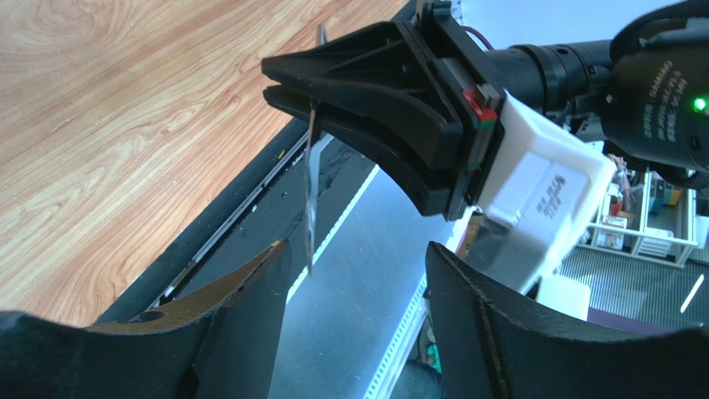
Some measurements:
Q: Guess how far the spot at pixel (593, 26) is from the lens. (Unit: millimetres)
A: 605 millimetres
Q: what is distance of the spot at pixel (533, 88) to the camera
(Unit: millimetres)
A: 174 millimetres
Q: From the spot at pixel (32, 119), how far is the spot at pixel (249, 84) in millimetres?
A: 170 millimetres
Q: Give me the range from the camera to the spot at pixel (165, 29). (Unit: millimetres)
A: 273 millimetres
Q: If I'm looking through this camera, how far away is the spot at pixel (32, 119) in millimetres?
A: 219 millimetres
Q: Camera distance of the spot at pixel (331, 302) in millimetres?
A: 517 millimetres
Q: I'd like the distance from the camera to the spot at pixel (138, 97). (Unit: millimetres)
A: 265 millimetres
